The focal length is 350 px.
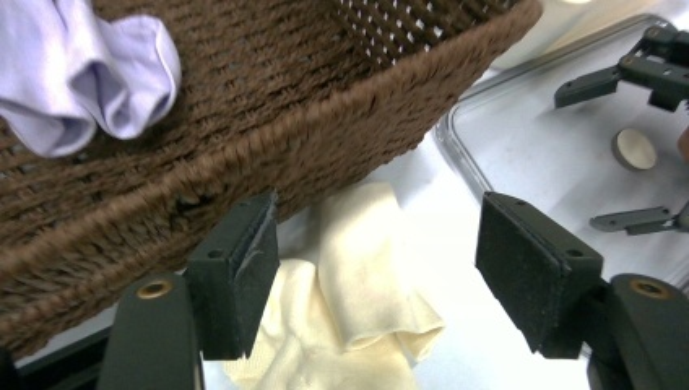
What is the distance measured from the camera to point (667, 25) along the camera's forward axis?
34.2 cm

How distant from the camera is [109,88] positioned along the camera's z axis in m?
0.175

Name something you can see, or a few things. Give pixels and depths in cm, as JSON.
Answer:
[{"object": "cream cloth", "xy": [358, 277], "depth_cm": 18.3}, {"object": "basket wall", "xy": [246, 163], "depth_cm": 9.8}, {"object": "small round disc", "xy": [634, 147], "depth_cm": 27.7}, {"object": "lavender cloth", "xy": [99, 73], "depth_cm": 16.8}]

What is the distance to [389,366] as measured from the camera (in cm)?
18.1

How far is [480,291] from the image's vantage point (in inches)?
8.68

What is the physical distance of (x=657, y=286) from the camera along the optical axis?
6.3 cm

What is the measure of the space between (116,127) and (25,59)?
0.044 m

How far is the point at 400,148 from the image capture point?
218mm

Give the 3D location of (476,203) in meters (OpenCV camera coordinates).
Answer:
(0.089, 0.006, 0.238)

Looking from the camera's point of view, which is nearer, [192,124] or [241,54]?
[192,124]

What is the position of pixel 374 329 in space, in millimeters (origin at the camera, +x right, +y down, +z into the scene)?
(14, 66, 173)

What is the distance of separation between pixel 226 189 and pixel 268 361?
118mm

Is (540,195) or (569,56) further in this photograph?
(569,56)

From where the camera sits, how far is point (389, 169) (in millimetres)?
233

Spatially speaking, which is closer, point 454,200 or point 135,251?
point 135,251

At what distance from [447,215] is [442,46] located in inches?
5.29

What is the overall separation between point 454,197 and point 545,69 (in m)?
0.151

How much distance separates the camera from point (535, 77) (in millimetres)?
286
